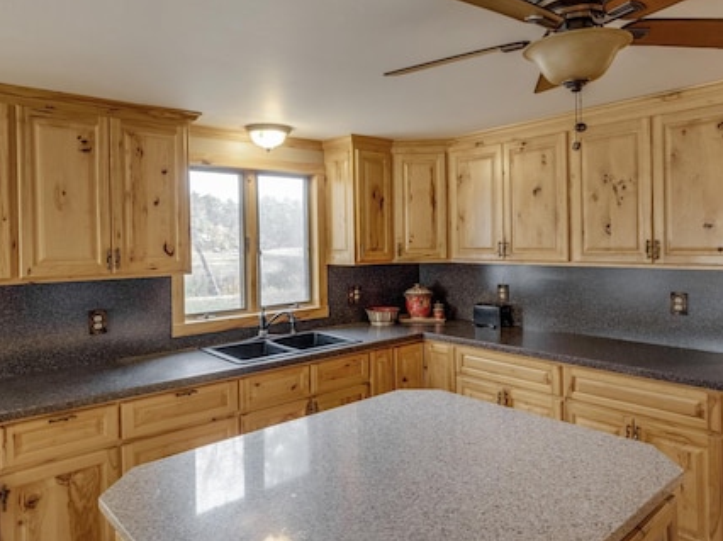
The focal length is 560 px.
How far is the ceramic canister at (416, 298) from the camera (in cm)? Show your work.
Edge pixels: (417, 283), (417, 318)
True span ≈ 26.7 cm
Apparent span = 318 - 283 = 35 px
Distance = focal length × true span / apparent span = 560 × 26.7 / 35 = 427.2 cm
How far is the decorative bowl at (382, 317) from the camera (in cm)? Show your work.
Edge pixels: (365, 312), (399, 312)
True span ≈ 24.1 cm
Apparent span = 399 - 365 = 34 px
Distance = focal length × true span / apparent span = 560 × 24.1 / 34 = 396.9 cm
